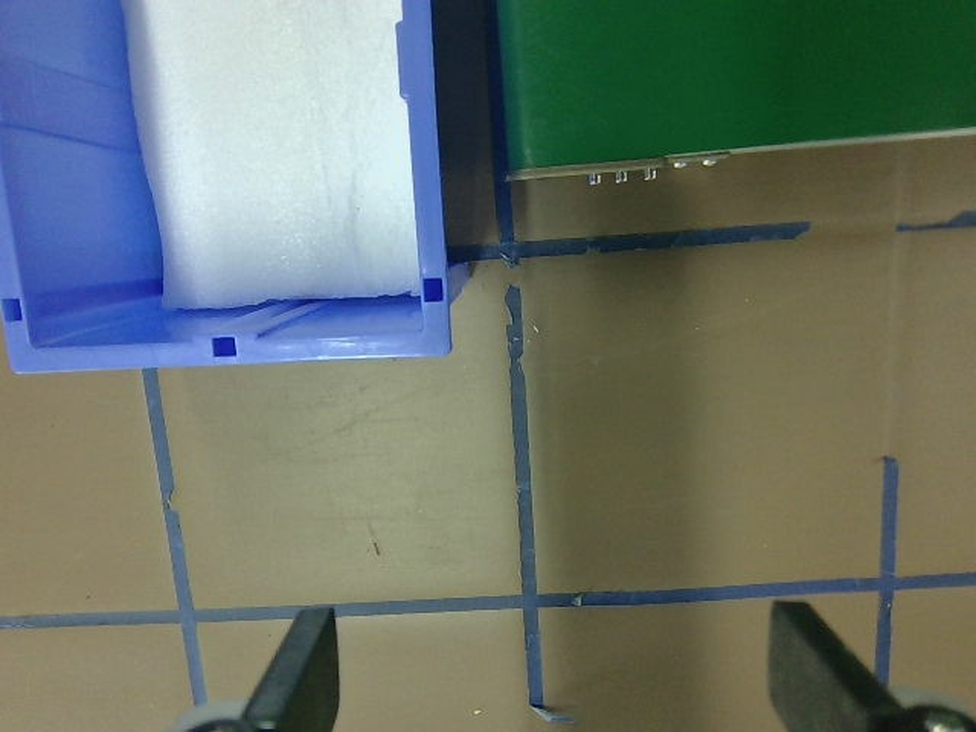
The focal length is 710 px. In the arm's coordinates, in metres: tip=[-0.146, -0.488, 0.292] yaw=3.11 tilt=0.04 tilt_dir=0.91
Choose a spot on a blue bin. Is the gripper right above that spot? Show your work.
Blue bin: at (80, 232)
Going straight down, the gripper lands at: (525, 389)
Gap right in the image ≈ -0.223 m
Gap up in the image ≈ 0.101 m
Image right, in the arm's axes = (cos(yaw), sin(yaw)) = (cos(3.11), sin(3.11)) = (-1.000, 0.032)
Image up, in the arm's axes = (-sin(yaw), cos(yaw)) = (-0.032, -1.000)
Move = gap right × image right + gap up × image up = -0.223 × (-1.000, 0.032) + 0.101 × (-0.032, -1.000) = (0.220, -0.108) m
Target = tip + move = (-0.146, -0.488) + (0.220, -0.108) = (0.074, -0.596) m
Distance to move = √(0.220² + (-0.108)²) = 0.245 m
Lined up (within 0.02 m)? 0.245 ≥ 0.02, so no
